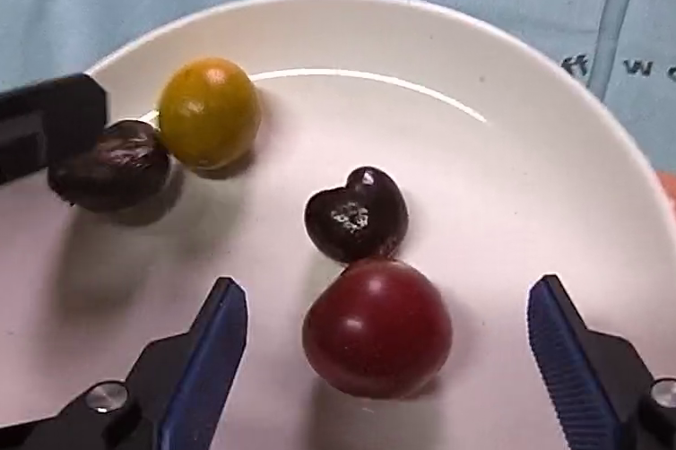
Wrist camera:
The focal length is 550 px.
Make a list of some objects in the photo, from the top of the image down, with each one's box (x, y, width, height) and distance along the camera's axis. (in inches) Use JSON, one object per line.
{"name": "yellow cherry tomato", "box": [157, 57, 105, 115], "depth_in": 7.2}
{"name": "dark cherry", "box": [305, 166, 104, 98], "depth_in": 6.6}
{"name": "dark cherry", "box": [302, 259, 150, 140], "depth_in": 5.4}

